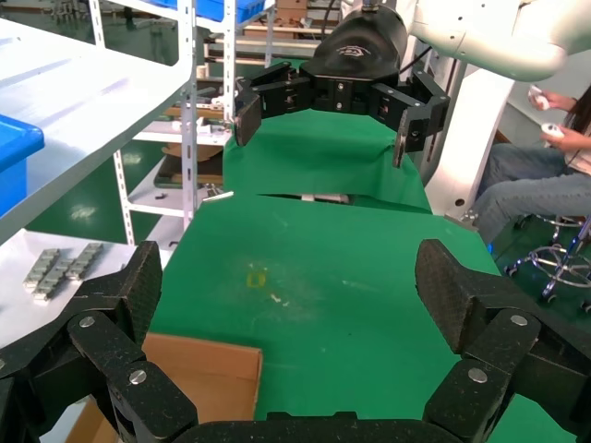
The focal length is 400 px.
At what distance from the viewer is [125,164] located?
9.129 feet

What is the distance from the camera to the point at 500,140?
12.914 ft

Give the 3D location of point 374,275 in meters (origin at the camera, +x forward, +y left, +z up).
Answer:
(0.739, -0.140, -0.098)

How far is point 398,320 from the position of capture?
653 mm

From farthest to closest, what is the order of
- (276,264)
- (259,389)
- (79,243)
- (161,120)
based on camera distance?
(161,120), (79,243), (276,264), (259,389)

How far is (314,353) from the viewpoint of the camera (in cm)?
57.6

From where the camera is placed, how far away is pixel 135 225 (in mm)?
2166

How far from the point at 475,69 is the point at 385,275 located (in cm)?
137.5

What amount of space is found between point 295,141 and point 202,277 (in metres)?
0.819

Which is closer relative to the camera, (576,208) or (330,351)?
(330,351)

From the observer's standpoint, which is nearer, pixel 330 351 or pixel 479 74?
pixel 330 351

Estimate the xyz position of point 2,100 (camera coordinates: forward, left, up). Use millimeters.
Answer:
(498, 389, 162)

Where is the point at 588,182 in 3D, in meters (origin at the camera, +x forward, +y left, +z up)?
(1.697, -1.159, 0.155)

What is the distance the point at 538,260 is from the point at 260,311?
7.232 feet

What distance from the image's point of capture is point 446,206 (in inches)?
83.63

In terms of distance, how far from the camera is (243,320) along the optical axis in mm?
612

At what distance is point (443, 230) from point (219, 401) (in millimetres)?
607

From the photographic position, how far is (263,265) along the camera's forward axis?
0.727 metres

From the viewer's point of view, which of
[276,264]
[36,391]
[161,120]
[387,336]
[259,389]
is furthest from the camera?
[161,120]

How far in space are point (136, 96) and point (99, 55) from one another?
189mm

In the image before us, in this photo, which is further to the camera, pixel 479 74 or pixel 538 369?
pixel 479 74

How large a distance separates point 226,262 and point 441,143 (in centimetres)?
153.0

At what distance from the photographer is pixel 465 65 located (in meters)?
1.747
